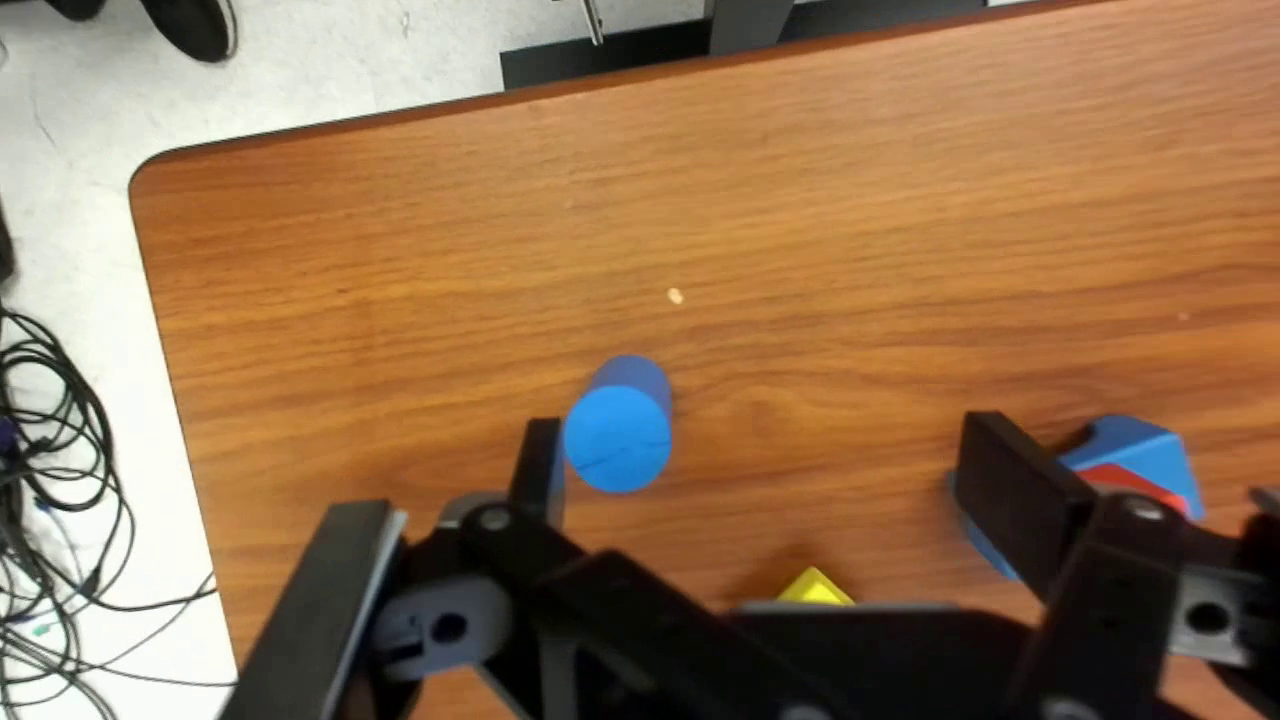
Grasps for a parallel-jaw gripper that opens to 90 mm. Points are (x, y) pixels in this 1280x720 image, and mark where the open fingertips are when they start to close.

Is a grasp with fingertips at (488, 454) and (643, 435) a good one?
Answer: No

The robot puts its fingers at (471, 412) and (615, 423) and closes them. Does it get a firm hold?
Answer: No

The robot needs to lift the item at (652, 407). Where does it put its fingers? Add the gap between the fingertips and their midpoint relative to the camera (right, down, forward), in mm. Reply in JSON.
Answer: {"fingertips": [[558, 414], [705, 412]], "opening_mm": 47, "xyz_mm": [-3, 16, 236]}

